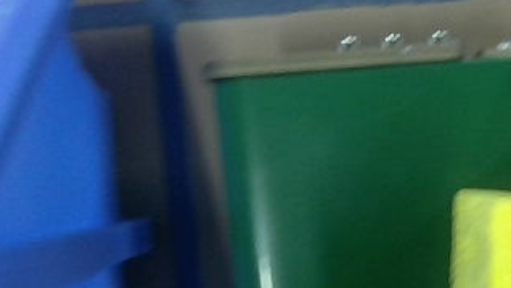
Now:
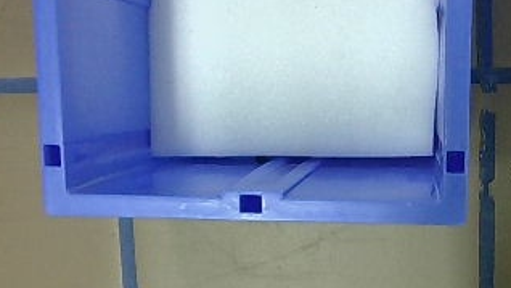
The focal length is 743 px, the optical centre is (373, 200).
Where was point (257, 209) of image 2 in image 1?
out of view
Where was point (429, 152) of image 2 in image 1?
out of view
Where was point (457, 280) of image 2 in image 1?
out of view
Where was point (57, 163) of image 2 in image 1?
out of view
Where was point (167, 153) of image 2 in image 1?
out of view
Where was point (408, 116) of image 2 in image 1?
out of view
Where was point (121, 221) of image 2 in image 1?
out of view
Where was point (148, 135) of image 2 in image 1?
out of view
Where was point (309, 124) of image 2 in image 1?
out of view
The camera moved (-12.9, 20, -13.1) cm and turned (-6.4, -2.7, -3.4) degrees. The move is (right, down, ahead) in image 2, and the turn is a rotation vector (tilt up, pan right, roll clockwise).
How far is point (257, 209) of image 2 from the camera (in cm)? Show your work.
Same point in image 1: out of view, so can't triangulate
Estimated depth: about 34.8 cm
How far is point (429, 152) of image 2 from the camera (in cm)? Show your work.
Same point in image 1: out of view, so can't triangulate
Estimated depth: about 44.5 cm
